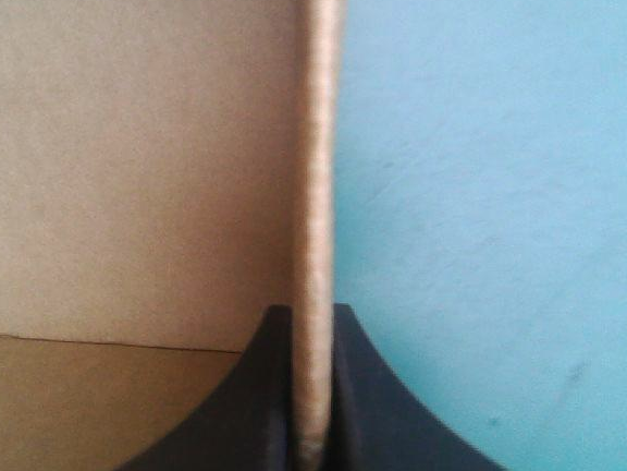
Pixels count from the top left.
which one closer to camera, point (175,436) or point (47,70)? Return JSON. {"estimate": "point (175,436)"}
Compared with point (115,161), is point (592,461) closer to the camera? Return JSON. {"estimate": false}
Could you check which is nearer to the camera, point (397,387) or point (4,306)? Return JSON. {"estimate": "point (397,387)"}
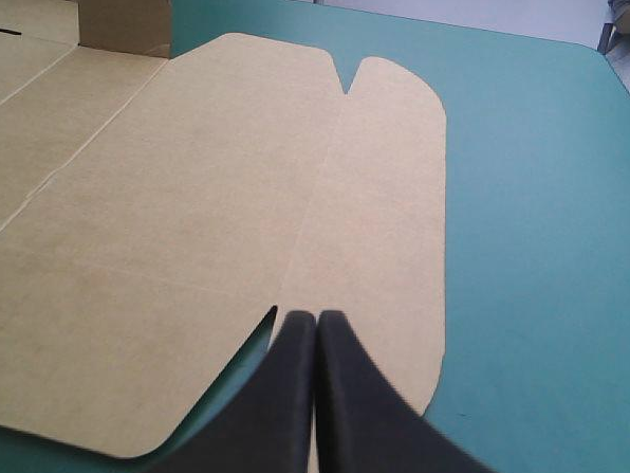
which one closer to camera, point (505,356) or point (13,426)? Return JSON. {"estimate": "point (13,426)"}
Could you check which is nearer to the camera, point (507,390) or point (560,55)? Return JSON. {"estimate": "point (507,390)"}
